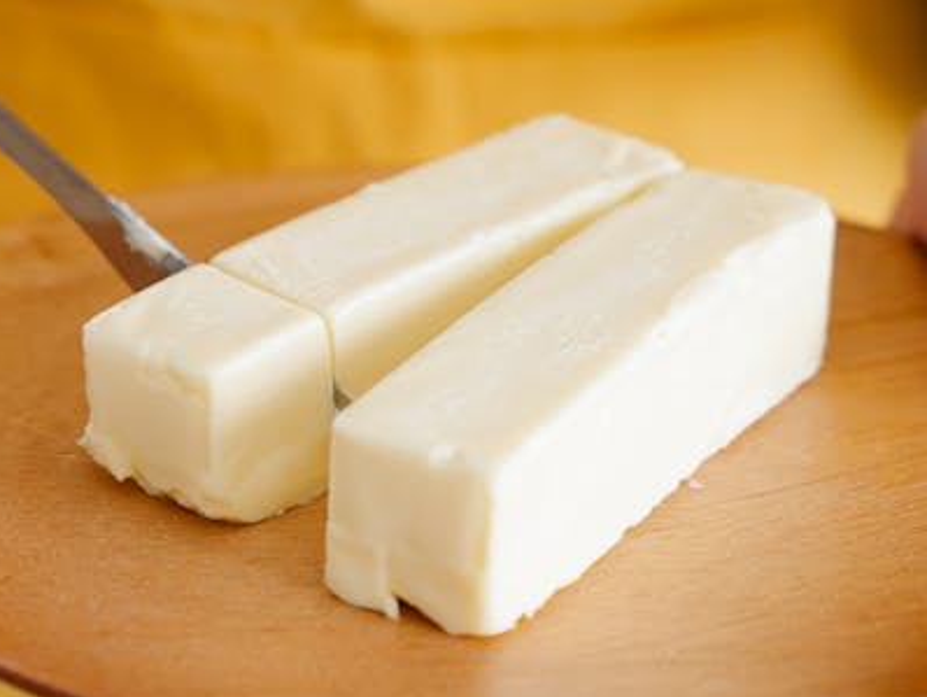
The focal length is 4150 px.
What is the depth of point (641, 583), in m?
0.654
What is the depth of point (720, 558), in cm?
65.8
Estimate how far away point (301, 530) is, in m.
0.674
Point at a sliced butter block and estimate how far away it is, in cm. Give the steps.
Position in the image: (574, 402)
Edge pixels: (334, 590), (821, 201)
Span in the image = √((821 - 334)² + (590 - 201)²) = 623 px
Physical span ≈ 10.0 cm
Depth = focal length × physical span / span in the image = 4150 × 10.0 / 623 = 66.6 cm
